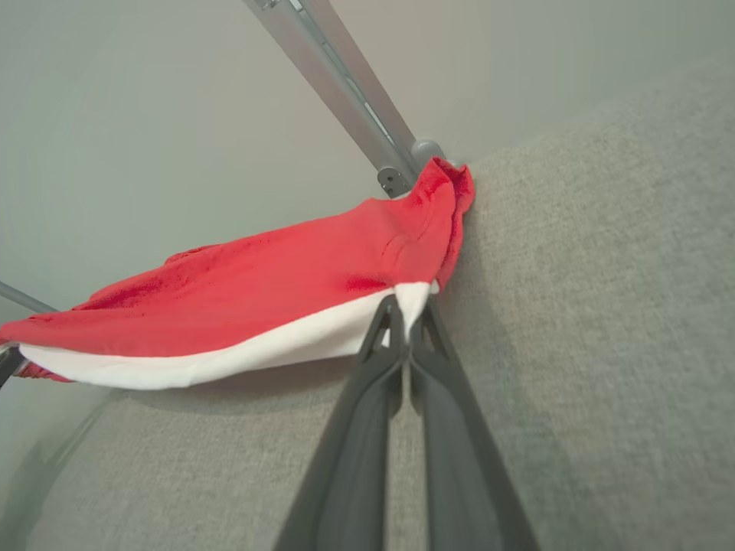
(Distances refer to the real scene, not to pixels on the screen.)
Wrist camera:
[INFO] direct distance pixel (710, 173)–pixel (602, 517): 0.137 m.
[INFO] pixel (499, 372) distance to camera: 0.135 m.
[INFO] front-most of pixel (579, 316), pixel (733, 506): Pixel (733, 506).
[INFO] distance between pixel (579, 316) and pixel (102, 110): 0.602 m.
